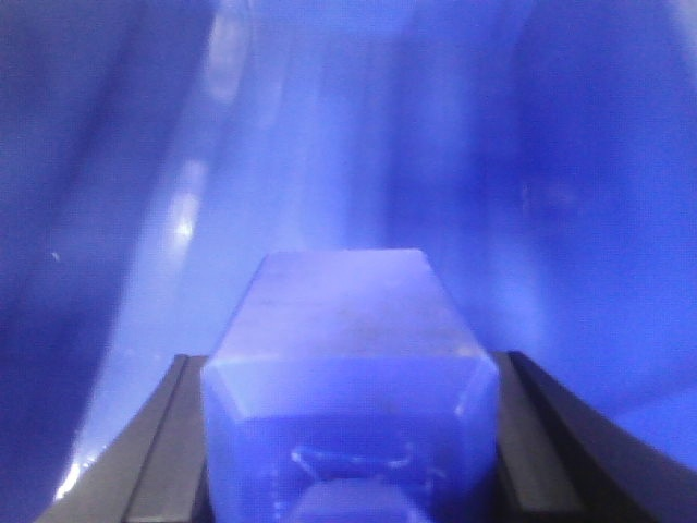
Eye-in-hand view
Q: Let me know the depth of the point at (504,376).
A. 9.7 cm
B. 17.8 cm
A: A
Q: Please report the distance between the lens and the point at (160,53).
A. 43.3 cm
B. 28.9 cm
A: A
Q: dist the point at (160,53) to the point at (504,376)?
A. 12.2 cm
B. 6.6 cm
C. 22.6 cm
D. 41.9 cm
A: D
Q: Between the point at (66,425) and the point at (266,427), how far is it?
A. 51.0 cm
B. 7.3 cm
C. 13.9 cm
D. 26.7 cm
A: D
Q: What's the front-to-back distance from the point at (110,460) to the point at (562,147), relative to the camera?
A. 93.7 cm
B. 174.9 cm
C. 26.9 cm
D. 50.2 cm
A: C
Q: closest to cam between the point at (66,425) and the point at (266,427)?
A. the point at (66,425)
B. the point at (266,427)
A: B
